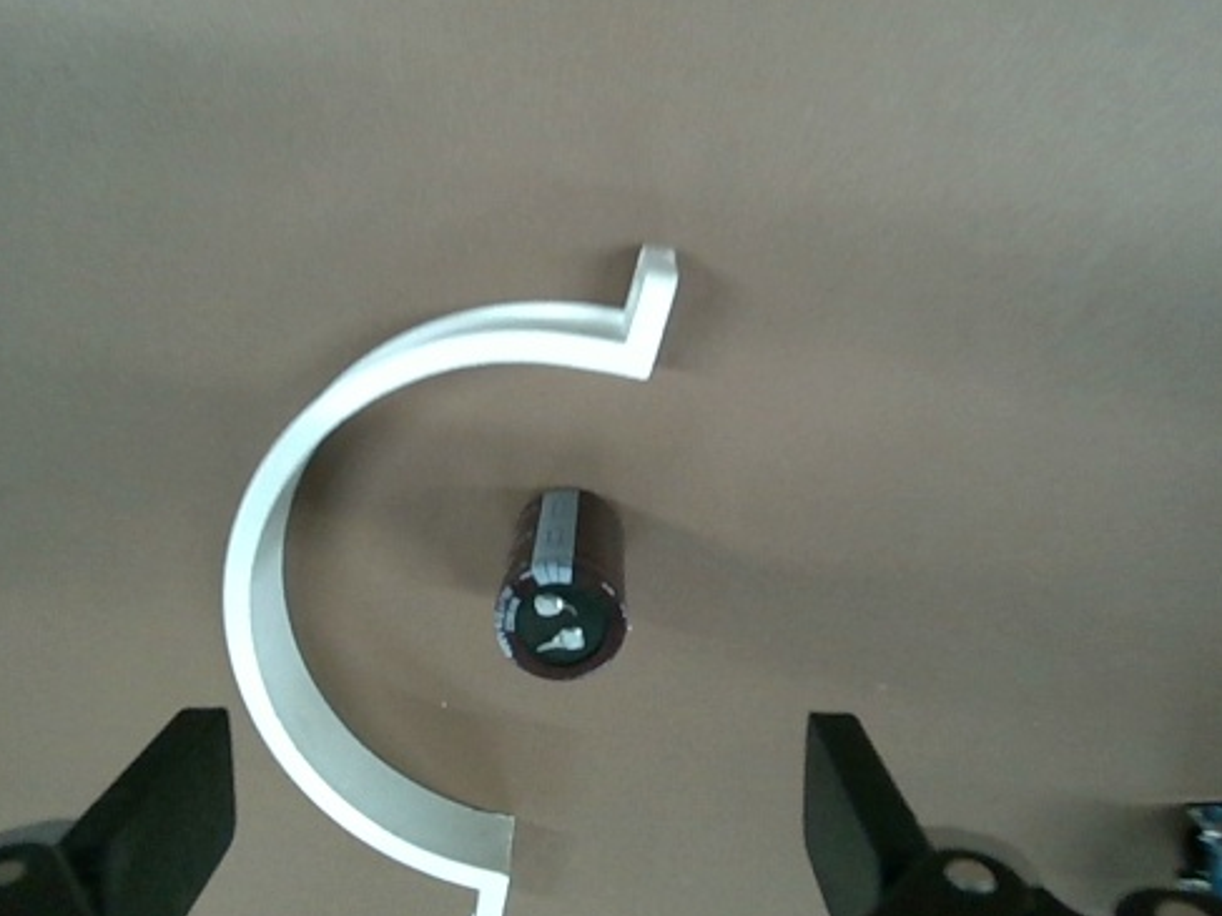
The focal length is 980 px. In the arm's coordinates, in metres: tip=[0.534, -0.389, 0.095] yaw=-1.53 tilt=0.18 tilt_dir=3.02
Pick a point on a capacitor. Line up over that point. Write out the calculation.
Capacitor: pixel (558, 613)
Going straight down, the gripper lands at: (540, 618)
Gap right in the picture ≈ 0.004 m
Gap up in the picture ≈ 0.001 m
Picture right, in the arm's axes = (cos(yaw), sin(yaw)) = (cos(-1.53), sin(-1.53)) = (0.041, -0.999)
Picture up, in the arm's axes = (-sin(yaw), cos(yaw)) = (0.999, 0.041)
Move = gap right × picture right + gap up × picture up = 0.004 × (0.041, -0.999) + 0.001 × (0.999, 0.041) = (0.001, -0.004) m
Goal = tip + move = (0.534, -0.389) + (0.001, -0.004) = (0.535, -0.393) m
Length of the move = √(0.001² + (-0.004)²) = 0.004 m
Lined up before moving (within 0.02 m)? 0.004 < 0.02, so yes
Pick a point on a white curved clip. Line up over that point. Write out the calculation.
White curved clip: pixel (457, 841)
Going straight down, the gripper lands at: (540, 618)
Gap right in the picture ≈ -0.028 m
Gap up in the picture ≈ -0.087 m
Picture right, in the arm's axes = (cos(yaw), sin(yaw)) = (cos(-1.53), sin(-1.53)) = (0.041, -0.999)
Picture up, in the arm's axes = (-sin(yaw), cos(yaw)) = (0.999, 0.041)
Move = gap right × picture right + gap up × picture up = -0.028 × (0.041, -0.999) + (-0.087) × (0.999, 0.041) = (-0.088, 0.024) m
Goal = tip + move = (0.534, -0.389) + (-0.088, 0.024) = (0.446, -0.365) m
Length of the move = √((-0.088)² + 0.024²) = 0.091 m
Lined up before moving (within 0.02 m)? 0.091 ≥ 0.02, so no
